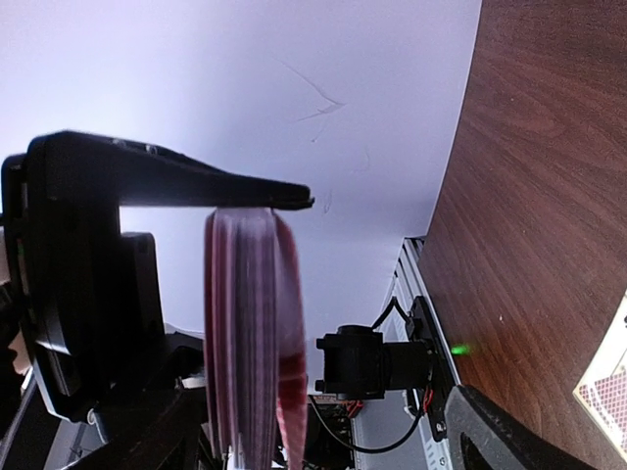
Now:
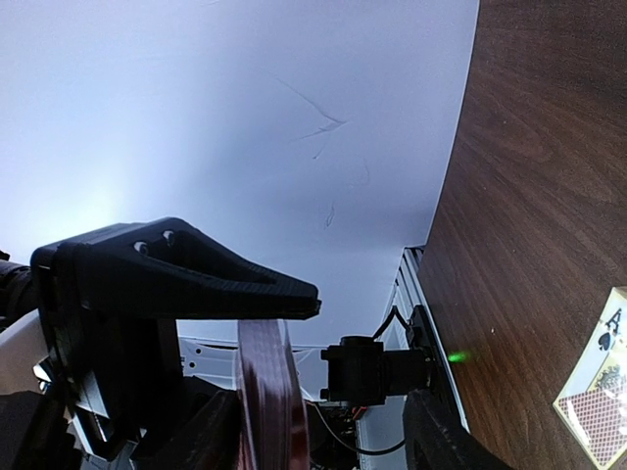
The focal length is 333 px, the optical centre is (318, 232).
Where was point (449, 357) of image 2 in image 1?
[452, 350]
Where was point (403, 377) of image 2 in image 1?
[403, 370]
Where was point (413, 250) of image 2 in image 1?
[414, 240]
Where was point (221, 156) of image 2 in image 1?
[217, 137]
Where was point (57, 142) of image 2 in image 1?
[49, 123]
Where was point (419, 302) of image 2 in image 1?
[420, 292]
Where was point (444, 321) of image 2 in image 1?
[446, 311]
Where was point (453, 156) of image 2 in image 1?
[456, 139]
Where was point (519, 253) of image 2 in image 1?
[530, 233]
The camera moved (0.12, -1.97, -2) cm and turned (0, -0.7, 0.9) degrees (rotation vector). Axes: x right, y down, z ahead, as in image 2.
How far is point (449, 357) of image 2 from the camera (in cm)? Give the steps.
Match in image 1: (452, 350)
Lens distortion: too large to triangulate
Estimated depth ≈ 37.0 cm
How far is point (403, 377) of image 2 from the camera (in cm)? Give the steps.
Match in image 1: (403, 370)
Lens distortion: too large to triangulate
Estimated depth ≈ 38.4 cm
